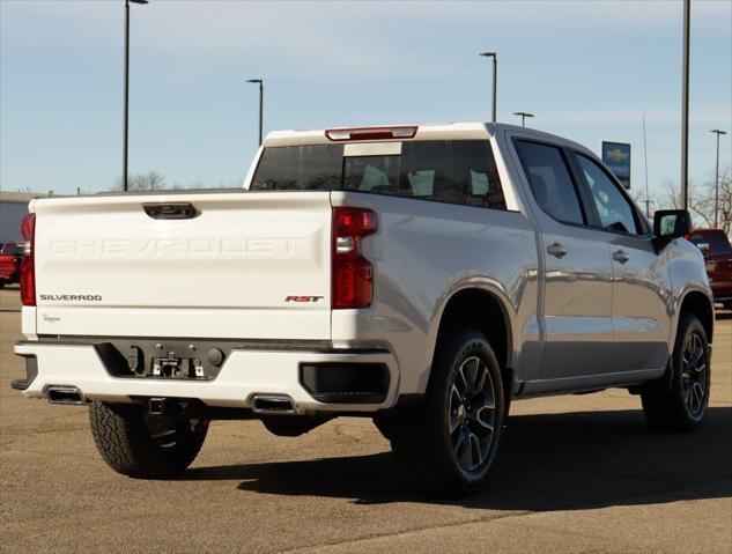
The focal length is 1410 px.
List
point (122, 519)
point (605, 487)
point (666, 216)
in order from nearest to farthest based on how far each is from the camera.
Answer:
point (122, 519) < point (605, 487) < point (666, 216)

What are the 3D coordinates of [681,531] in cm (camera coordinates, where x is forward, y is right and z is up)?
(647, 145, -117)

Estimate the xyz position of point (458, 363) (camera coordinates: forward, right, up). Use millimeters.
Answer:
(7188, 472, -442)

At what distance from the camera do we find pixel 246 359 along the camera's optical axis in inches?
261

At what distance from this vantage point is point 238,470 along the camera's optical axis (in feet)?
27.0

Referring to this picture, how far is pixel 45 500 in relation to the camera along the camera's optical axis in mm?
7062

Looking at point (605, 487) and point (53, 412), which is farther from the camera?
point (53, 412)

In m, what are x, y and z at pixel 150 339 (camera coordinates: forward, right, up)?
(6.96, -1.06, -0.31)

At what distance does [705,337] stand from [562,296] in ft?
9.42

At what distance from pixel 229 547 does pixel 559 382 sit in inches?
125

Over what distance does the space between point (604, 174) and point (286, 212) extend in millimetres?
3593

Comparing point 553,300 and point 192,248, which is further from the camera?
point 553,300

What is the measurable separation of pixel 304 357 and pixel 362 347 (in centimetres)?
28

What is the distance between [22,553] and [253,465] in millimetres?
2743

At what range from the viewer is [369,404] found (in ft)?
21.5

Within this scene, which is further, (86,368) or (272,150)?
(272,150)

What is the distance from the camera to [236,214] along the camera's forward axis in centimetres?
676

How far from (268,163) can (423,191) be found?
116 centimetres

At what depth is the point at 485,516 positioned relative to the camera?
22.3 ft

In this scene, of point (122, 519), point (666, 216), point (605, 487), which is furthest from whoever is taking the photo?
point (666, 216)

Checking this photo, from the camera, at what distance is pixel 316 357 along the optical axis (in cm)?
645

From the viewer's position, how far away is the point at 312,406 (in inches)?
257

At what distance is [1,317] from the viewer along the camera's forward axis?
25.9 metres
